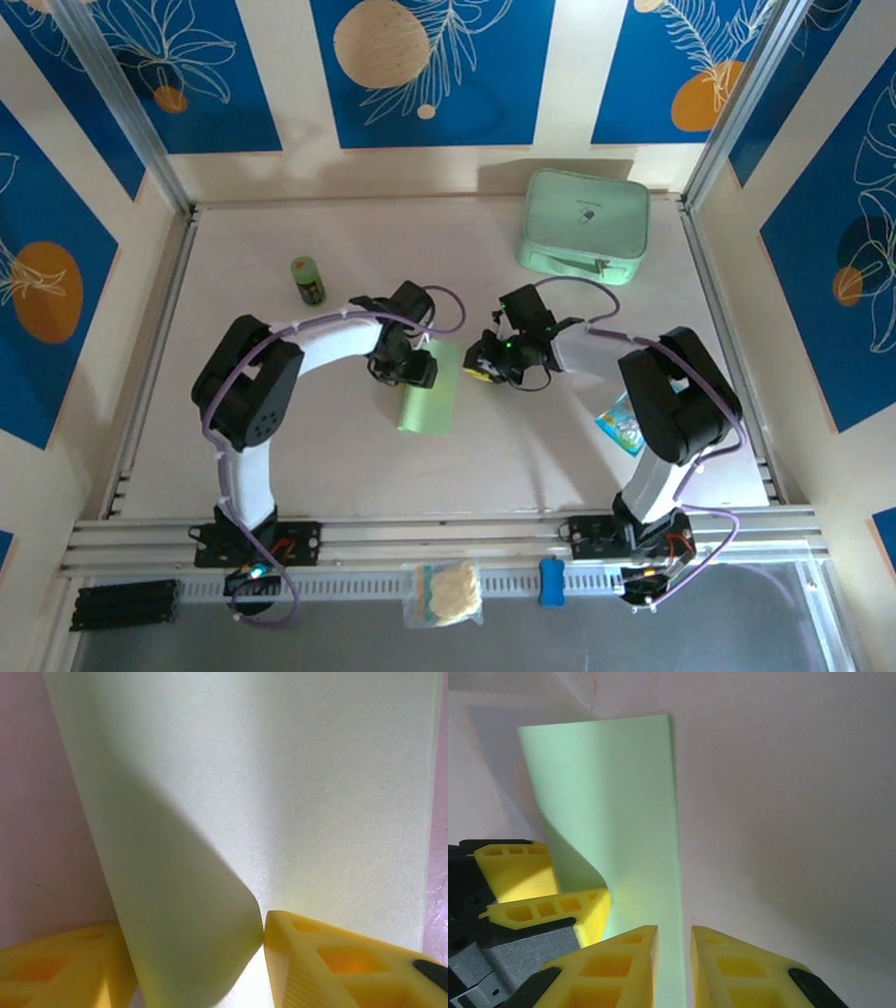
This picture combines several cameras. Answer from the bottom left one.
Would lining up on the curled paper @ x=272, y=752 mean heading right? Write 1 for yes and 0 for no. 1
